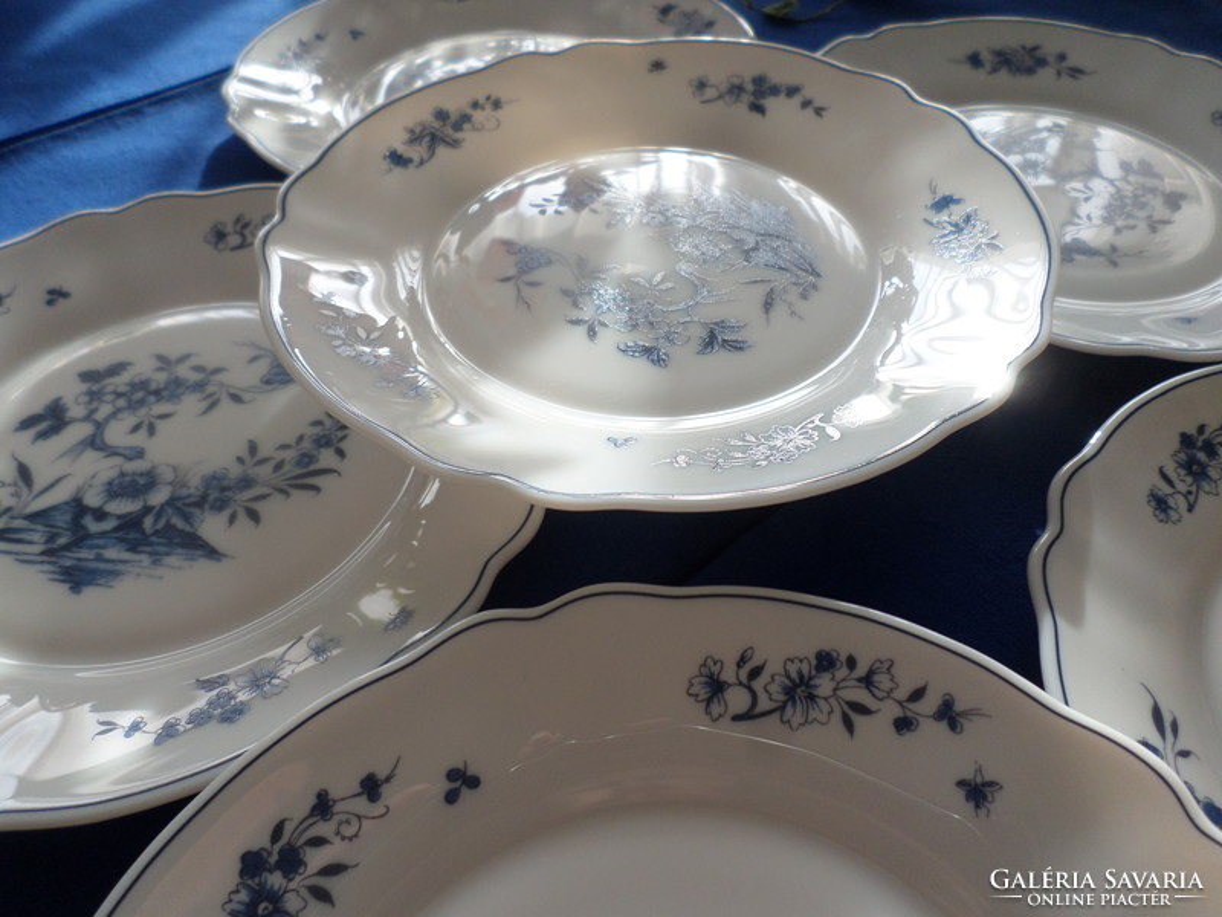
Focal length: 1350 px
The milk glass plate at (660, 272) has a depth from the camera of 42 cm.
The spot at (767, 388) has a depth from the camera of 39 cm.
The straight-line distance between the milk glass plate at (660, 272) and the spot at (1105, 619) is 17 cm.
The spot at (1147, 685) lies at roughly 35 cm from the camera.
